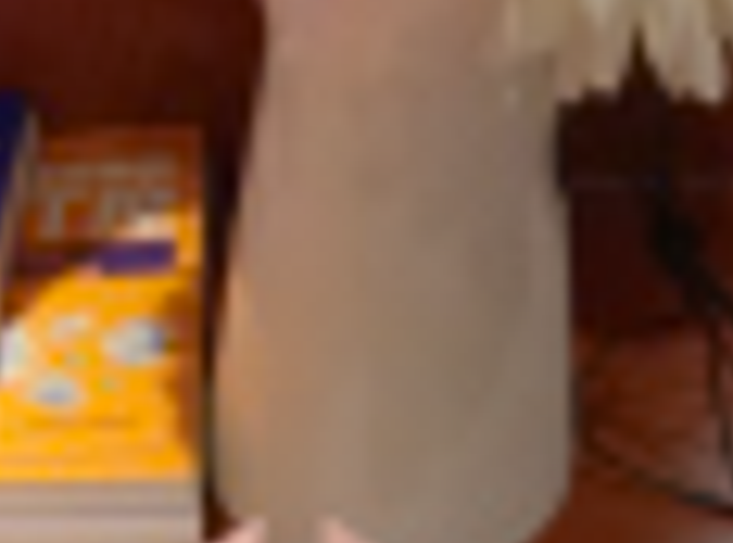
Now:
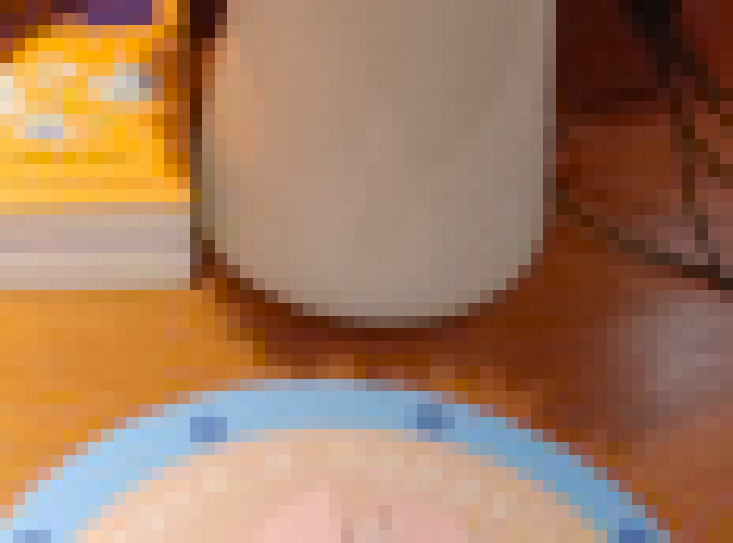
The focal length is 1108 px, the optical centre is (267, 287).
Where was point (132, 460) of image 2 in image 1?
out of view
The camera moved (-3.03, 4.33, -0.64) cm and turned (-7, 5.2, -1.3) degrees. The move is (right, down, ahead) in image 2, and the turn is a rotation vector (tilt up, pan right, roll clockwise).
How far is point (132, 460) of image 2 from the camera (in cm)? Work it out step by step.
In image 1: out of view, so can't triangulate
Estimated depth ≈ 32.7 cm
